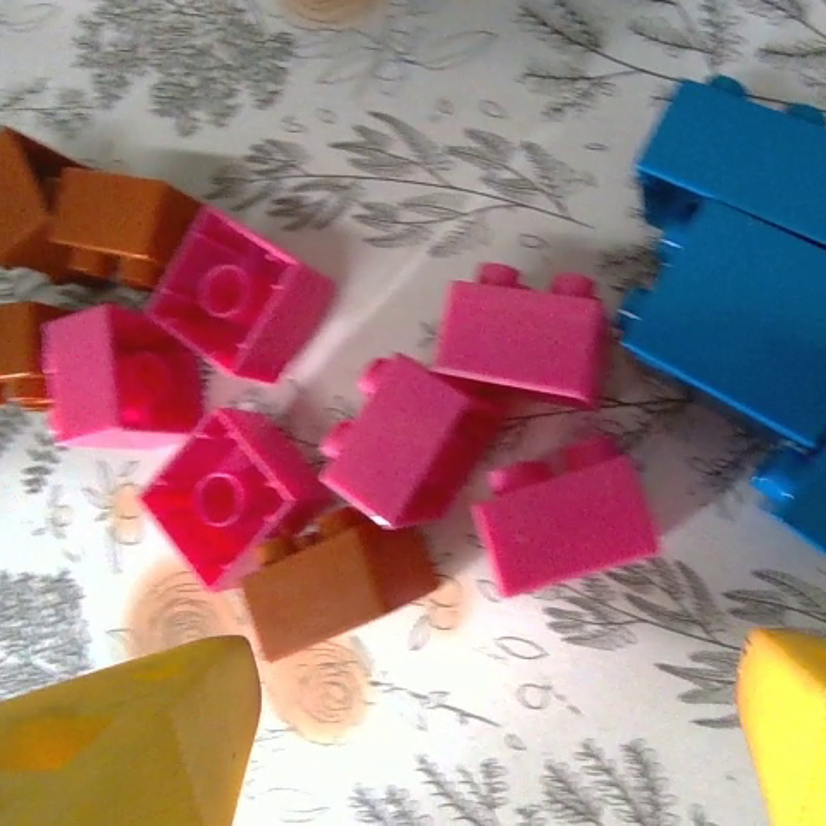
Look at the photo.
From the camera's view, the space between the pink brick at (563,517) and the orange-brown brick at (334,585) lies on which side of the pink brick at (563,517), left or right?
Left
Which direction, left or right in the image, do you nudge the orange-brown brick at (334,585) to move it farther from the pink brick at (563,517)?
Left
